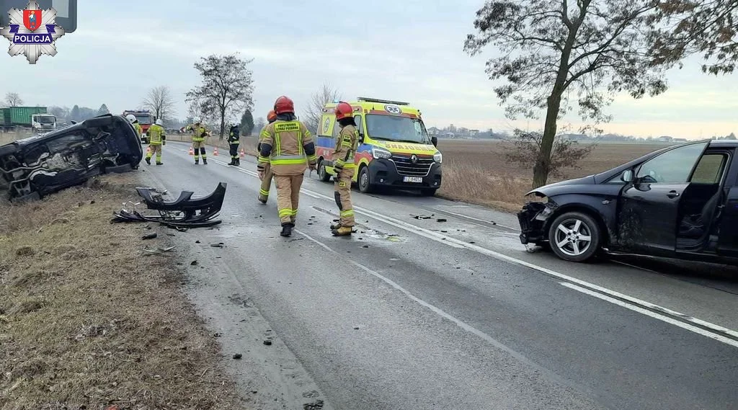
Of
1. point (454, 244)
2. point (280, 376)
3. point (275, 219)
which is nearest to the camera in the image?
point (280, 376)

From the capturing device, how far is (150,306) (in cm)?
457

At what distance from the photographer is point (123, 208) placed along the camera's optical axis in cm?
950

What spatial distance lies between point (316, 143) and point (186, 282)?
12039 millimetres

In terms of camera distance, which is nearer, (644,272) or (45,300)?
(45,300)

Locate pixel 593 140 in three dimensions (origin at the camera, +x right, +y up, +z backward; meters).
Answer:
(6.49, 1.88, -15.79)

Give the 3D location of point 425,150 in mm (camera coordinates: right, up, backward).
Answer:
(1438, 1392, -13867)

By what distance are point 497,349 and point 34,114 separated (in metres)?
56.6

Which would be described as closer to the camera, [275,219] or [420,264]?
[420,264]

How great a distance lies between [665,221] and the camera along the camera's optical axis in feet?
19.7

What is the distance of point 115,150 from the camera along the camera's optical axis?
1391 cm

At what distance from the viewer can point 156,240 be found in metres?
7.14

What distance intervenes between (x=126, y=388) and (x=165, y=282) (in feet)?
7.23

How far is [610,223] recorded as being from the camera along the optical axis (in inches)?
254

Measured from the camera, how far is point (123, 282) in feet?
17.2

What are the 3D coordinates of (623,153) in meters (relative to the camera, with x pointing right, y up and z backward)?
(32.04, 6.43, -68.62)

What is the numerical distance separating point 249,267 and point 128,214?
353cm

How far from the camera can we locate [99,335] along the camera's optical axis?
12.9 feet

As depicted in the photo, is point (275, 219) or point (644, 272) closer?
point (644, 272)

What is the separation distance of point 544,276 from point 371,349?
2841mm

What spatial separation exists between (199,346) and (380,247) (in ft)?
12.5

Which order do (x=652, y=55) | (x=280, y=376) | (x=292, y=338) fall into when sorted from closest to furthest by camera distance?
1. (x=280, y=376)
2. (x=292, y=338)
3. (x=652, y=55)

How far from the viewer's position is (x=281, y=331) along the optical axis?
13.8 ft
